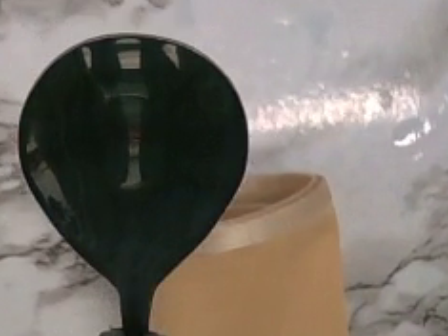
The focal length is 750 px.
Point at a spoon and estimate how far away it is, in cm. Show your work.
Location: (132, 123)
Edges: (68, 242), (192, 50)
Span in the image = √((192 - 68)² + (242 - 50)²) = 229 px
Physical span ≈ 4.0 cm
Depth = focal length × physical span / span in the image = 750 × 4.0 / 229 = 13.1 cm
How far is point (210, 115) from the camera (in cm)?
12.9
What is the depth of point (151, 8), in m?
0.261
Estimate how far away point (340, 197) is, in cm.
28.4
